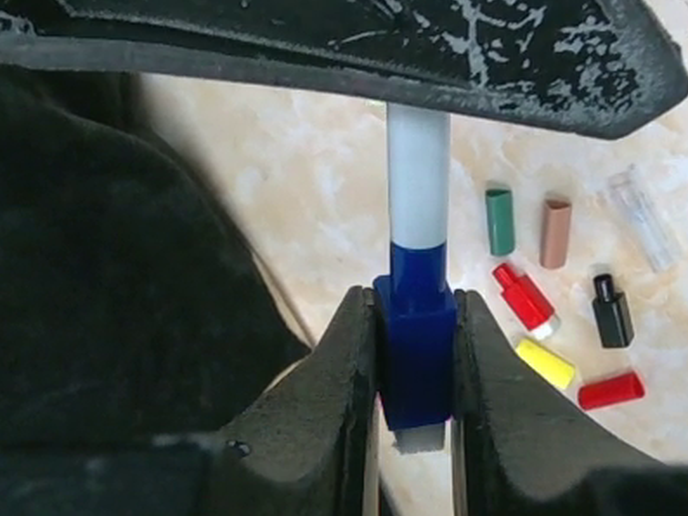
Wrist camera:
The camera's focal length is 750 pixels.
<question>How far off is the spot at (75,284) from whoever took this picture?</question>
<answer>About 0.382 m from the camera.</answer>
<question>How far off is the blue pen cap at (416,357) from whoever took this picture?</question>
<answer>About 0.120 m from the camera.</answer>
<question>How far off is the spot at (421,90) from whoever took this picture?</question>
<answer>About 0.090 m from the camera.</answer>
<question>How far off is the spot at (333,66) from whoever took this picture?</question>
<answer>About 0.090 m from the camera.</answer>
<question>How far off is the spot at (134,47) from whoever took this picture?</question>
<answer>About 0.089 m from the camera.</answer>
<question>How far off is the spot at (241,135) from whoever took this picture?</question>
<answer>About 0.423 m from the camera.</answer>
